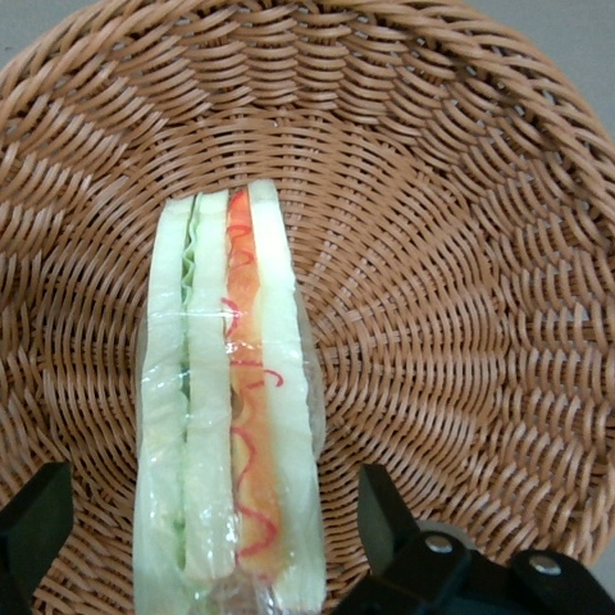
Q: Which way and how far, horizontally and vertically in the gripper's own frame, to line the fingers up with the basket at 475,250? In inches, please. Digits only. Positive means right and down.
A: (4, -3)
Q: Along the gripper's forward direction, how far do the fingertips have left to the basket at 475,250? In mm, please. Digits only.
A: 67
